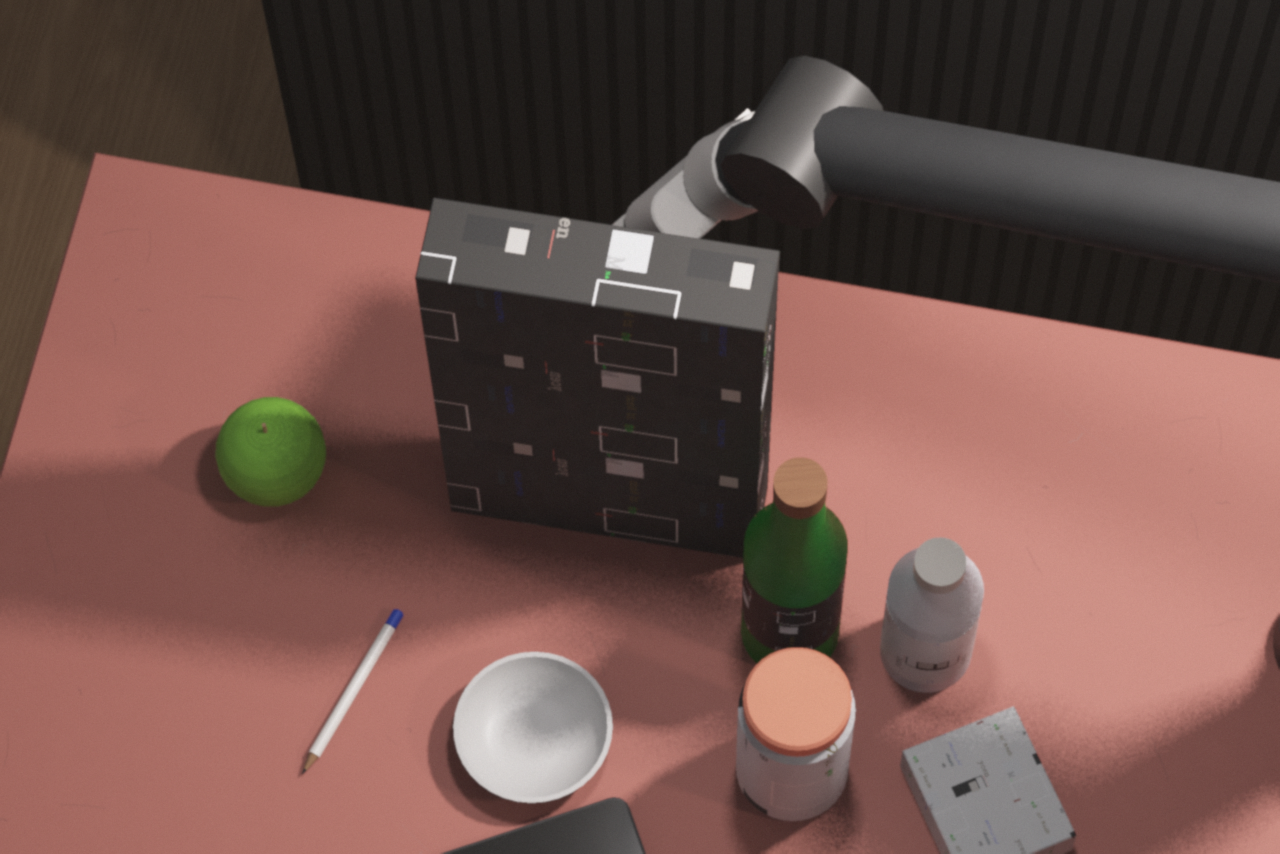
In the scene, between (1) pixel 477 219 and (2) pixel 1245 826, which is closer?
(1) pixel 477 219

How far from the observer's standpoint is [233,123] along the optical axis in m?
3.404

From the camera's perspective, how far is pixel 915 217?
9.721ft

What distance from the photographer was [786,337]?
2325mm

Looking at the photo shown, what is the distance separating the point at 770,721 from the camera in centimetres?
208.5

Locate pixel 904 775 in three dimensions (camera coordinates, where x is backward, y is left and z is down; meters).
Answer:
(-2.205, -0.158, 0.209)

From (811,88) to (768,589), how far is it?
30.1cm

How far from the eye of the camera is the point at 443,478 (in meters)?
2.289

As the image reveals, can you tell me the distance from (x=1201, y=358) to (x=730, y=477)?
0.349 m

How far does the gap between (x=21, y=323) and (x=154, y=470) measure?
1.069 m

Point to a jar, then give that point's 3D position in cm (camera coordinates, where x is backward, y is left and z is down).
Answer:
(794, 734), at (-208.1, -8.7, 17.4)

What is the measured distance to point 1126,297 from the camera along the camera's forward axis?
301.7 cm

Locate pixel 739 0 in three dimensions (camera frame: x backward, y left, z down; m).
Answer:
(-2.707, -0.073, -0.314)

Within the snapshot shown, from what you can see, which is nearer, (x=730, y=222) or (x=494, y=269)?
(x=494, y=269)

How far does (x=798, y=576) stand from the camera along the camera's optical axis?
82.52 inches

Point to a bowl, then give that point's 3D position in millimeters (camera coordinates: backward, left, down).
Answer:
[533,727], at (-2218, 64, 181)

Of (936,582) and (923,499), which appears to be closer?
(936,582)

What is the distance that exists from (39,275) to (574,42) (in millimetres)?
742

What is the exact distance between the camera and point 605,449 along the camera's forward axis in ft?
7.044
